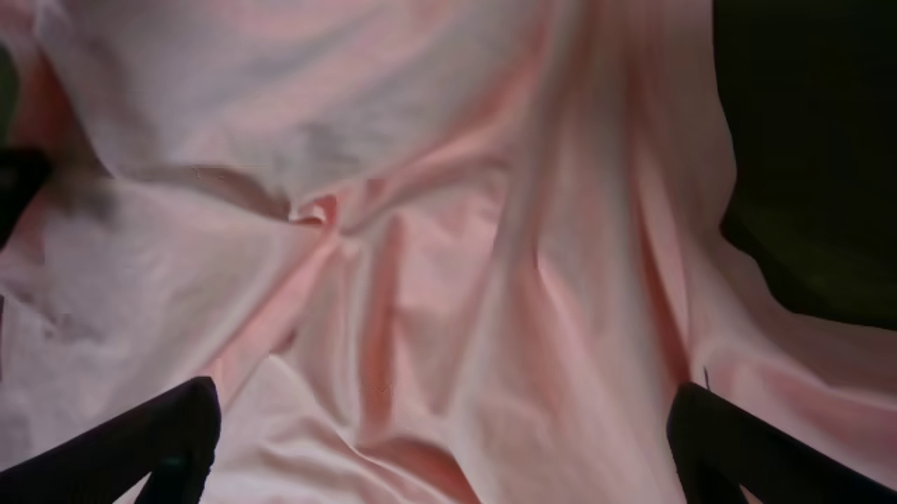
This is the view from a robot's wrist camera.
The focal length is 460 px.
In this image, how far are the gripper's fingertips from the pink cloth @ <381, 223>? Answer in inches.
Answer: 4.6 inches
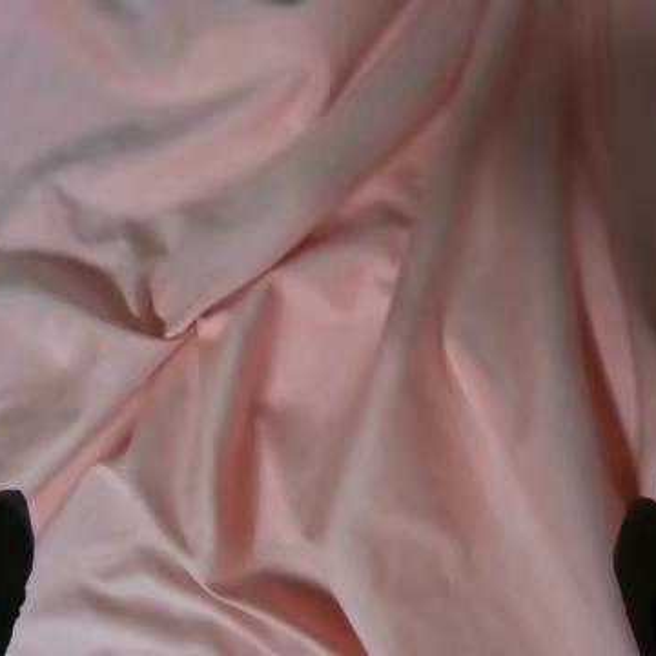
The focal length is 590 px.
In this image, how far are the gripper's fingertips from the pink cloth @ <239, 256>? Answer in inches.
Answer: 4.6 inches
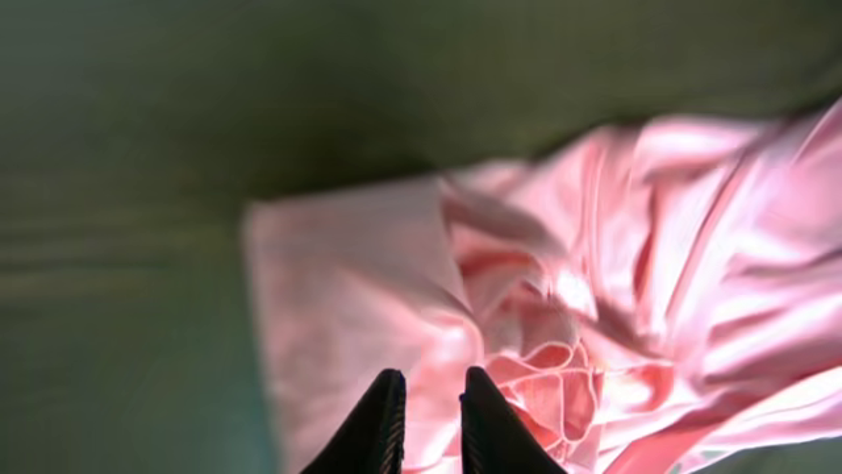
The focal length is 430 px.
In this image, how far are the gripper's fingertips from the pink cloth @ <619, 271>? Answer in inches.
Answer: 6.5 inches
